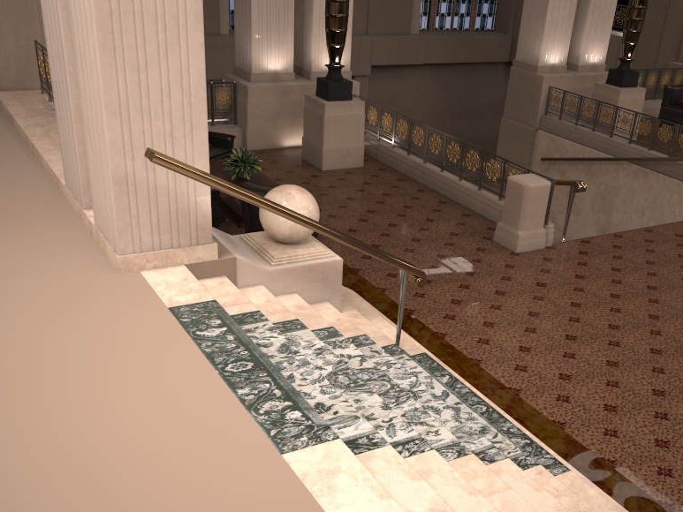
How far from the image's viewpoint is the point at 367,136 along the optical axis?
12894mm

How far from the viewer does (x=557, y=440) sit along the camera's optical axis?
564 centimetres

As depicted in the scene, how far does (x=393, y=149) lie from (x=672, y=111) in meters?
6.83

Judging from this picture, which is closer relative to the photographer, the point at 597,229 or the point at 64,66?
the point at 64,66

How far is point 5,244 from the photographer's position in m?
6.10

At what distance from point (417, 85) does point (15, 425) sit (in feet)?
64.6

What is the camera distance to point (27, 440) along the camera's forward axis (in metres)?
3.81

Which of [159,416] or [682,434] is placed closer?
[159,416]

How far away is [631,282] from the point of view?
856 centimetres

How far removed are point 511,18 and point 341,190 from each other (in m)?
13.9

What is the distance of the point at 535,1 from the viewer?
15.1 meters

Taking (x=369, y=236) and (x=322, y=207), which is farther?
(x=322, y=207)

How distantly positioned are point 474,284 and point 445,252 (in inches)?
36.3

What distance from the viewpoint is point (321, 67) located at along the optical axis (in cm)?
1311

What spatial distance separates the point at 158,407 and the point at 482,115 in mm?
21056

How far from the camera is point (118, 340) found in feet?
15.7

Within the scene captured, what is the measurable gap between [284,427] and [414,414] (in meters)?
1.15

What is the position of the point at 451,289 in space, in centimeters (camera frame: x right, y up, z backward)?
(115, -34, -813)

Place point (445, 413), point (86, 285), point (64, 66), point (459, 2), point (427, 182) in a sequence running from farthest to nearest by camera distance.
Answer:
point (459, 2), point (427, 182), point (64, 66), point (86, 285), point (445, 413)

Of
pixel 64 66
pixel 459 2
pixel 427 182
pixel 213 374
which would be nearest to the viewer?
pixel 213 374

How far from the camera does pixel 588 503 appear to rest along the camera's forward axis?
4.75 m

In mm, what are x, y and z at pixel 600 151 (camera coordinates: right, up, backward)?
(4593, 1845, -13994)

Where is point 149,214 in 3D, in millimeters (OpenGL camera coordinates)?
(-1353, 285, -5694)
